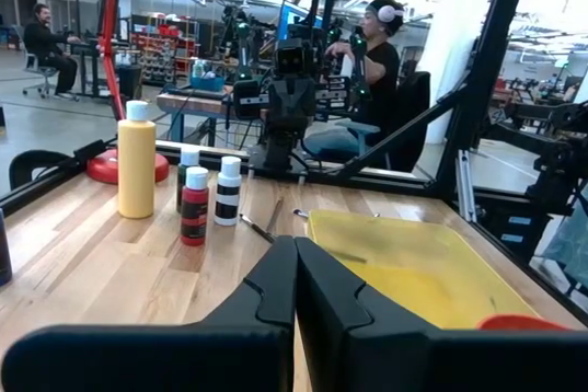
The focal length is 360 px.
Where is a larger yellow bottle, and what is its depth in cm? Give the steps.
Location: (137, 159)
Edge pixels: (136, 101), (136, 218)
Span in the image = 218 − 101 = 117 px
Physical span ≈ 16.9 cm
Distance = focal length × physical span / span in the image = 360 × 16.9 / 117 = 52.0 cm
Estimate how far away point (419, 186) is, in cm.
80.0
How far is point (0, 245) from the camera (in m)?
0.344
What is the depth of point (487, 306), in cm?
36.1
